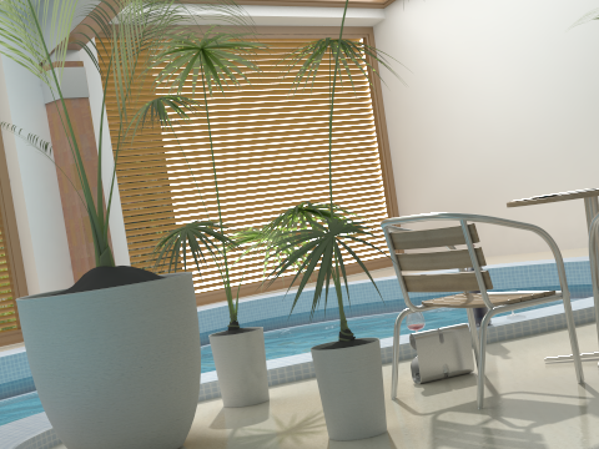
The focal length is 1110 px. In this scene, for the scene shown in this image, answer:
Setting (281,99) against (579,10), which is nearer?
(579,10)

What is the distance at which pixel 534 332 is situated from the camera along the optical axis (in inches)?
230

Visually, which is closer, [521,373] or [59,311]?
[59,311]

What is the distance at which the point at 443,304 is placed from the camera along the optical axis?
14.7 feet

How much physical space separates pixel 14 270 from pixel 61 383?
6774mm

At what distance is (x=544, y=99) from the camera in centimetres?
1237

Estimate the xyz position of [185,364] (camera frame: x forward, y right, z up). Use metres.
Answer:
(3.97, -0.41, -0.51)

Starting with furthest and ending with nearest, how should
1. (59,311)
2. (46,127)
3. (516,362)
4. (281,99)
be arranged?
1. (281,99)
2. (46,127)
3. (516,362)
4. (59,311)

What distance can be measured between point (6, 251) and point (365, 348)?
7224mm

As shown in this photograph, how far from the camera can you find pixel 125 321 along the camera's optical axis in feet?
12.5

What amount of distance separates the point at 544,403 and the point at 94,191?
7.12 meters

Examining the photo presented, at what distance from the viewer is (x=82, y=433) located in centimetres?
388

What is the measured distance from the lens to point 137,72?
11.9 metres

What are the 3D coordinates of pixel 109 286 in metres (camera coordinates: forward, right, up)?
(3.92, -0.68, -0.22)

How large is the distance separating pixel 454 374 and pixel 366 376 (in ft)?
3.71

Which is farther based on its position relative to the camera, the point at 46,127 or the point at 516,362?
the point at 46,127

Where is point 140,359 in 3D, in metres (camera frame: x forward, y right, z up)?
(3.84, -0.56, -0.47)

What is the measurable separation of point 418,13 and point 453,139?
1.58 metres

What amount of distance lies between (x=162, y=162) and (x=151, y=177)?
0.73ft

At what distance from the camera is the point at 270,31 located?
12879 millimetres

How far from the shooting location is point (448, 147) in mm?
13406

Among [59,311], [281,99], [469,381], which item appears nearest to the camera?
[59,311]

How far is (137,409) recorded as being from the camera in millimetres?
3853
